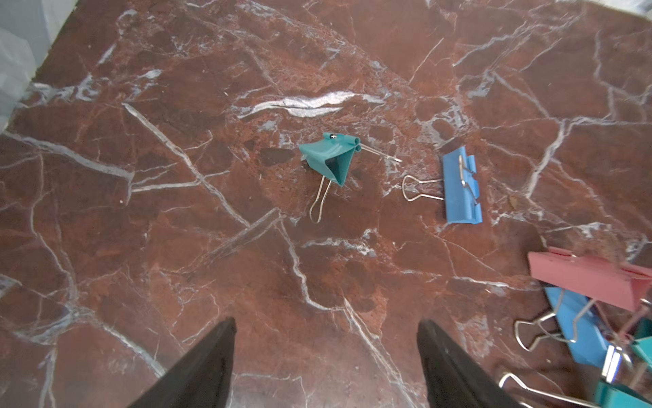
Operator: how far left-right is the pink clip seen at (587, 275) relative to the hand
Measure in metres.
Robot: right: 0.164 m
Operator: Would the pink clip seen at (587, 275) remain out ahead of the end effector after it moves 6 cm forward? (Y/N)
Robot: N
